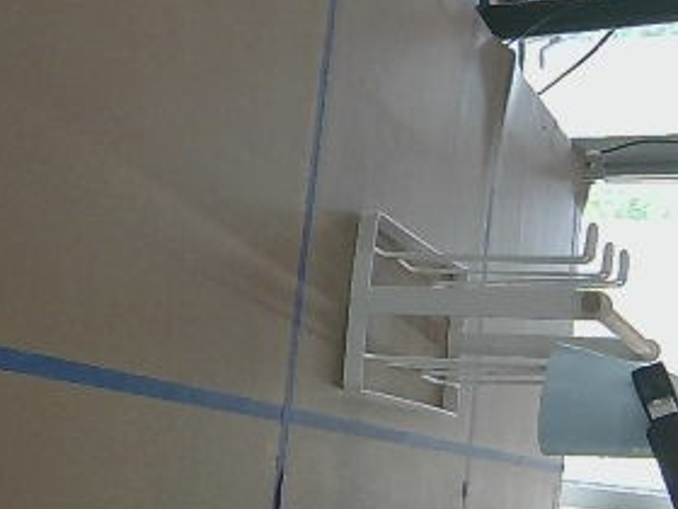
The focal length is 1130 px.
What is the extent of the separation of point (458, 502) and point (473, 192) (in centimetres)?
29.0

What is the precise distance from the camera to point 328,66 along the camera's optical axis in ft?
2.539

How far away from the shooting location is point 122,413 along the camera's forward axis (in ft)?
1.820

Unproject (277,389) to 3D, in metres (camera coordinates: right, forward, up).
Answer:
(-0.039, 0.713, -0.085)

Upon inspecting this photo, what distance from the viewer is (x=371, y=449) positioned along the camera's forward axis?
861mm

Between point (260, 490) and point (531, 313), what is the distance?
0.221 metres

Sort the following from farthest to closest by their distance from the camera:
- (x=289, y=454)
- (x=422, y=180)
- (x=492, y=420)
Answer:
(x=492, y=420) > (x=422, y=180) > (x=289, y=454)

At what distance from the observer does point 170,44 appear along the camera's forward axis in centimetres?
59.1

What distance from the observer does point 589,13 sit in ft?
4.132

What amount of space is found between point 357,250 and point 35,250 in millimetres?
364

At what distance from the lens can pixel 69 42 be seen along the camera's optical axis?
0.512m

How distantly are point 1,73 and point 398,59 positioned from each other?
1.537 feet

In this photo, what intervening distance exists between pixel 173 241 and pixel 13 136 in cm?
13.7

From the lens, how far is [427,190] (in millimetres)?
963

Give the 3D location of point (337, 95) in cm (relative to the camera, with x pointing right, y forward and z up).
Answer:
(-0.1, 78.7, 11.0)

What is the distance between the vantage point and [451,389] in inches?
40.33

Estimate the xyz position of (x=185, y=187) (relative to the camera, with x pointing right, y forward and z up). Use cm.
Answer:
(-8.3, 60.6, 3.6)

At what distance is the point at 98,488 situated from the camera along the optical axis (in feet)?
1.758

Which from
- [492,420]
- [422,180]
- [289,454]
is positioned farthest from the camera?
[492,420]

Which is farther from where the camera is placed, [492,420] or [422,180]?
[492,420]

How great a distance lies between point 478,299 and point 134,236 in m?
0.306
